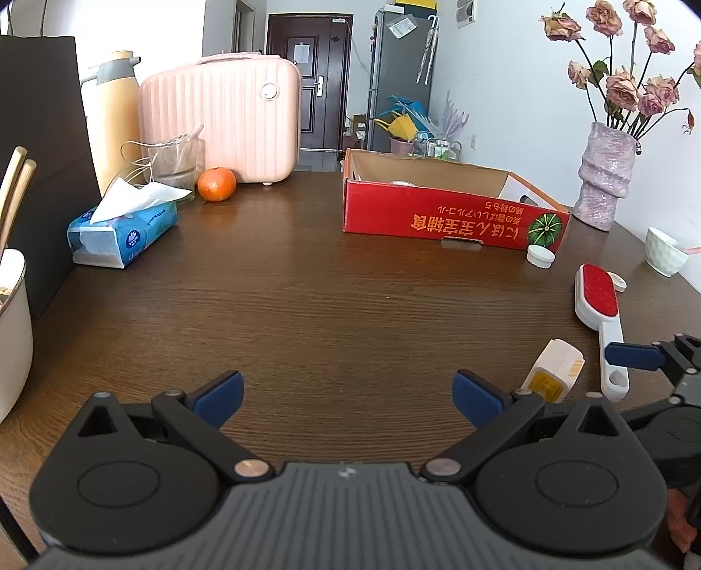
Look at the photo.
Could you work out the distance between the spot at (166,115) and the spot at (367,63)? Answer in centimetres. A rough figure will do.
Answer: 434
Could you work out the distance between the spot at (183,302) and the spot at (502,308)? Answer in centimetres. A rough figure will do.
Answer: 31
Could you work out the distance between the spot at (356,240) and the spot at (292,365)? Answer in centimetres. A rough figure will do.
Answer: 21
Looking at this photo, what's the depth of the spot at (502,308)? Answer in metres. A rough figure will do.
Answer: 0.30
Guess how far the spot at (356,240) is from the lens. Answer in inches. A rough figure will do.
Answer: 16
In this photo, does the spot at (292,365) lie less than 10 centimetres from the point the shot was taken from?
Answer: No.
